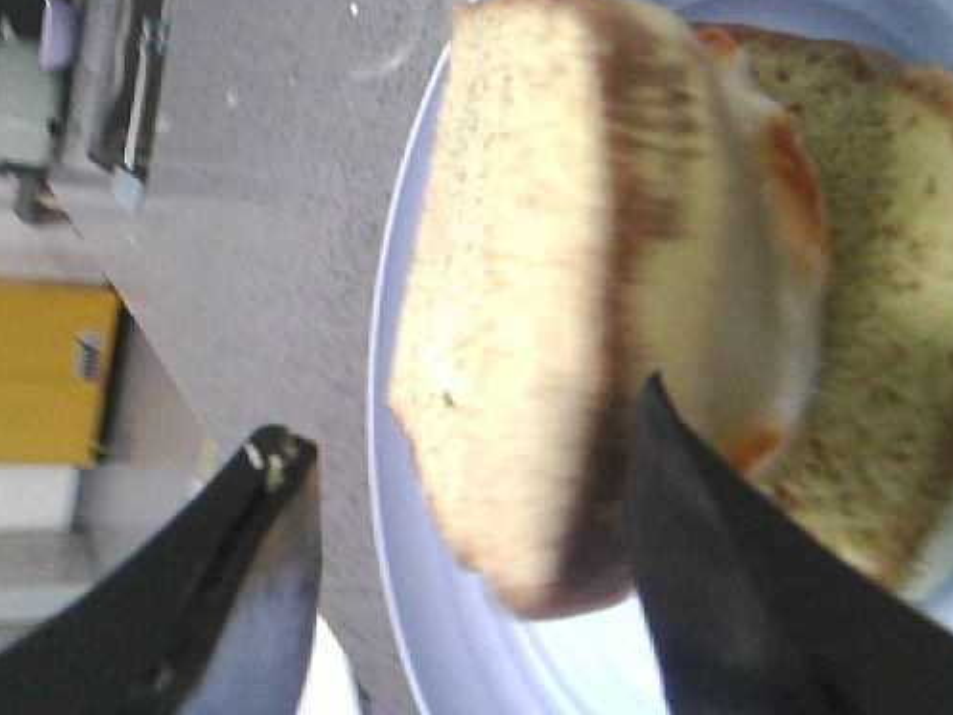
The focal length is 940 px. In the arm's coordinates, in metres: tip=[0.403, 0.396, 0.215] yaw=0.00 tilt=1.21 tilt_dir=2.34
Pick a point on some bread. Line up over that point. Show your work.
Bread: at (620, 227)
Going straight down, the gripper lands at: (863, 508)
Offset right in the picture ≈ 0.005 m (measured parallel to the ground, though from here the point appears left of the landing spot)
Offset up in the picture ≈ 0.037 m
Picture right, in the arm's axes = (cos(yaw), sin(yaw)) = (cos(0.00), sin(0.00)) = (1.000, 0.000)
Picture up, in the arm's axes = (-sin(yaw), cos(yaw)) = (0.000, 1.000)
Move = offset right · picture right + offset up · picture up = 0.005 · (1.000, 0.000) + 0.037 · (0.000, 1.000) = (0.005, 0.037) m
Goal = tip + move = (0.403, 0.396) + (0.005, 0.037) = (0.408, 0.433) m
Length of the move = √(0.005² + 0.037²) = 0.037 m
Lined up before moving (within 0.02 m)? 0.037 ≥ 0.02, so no
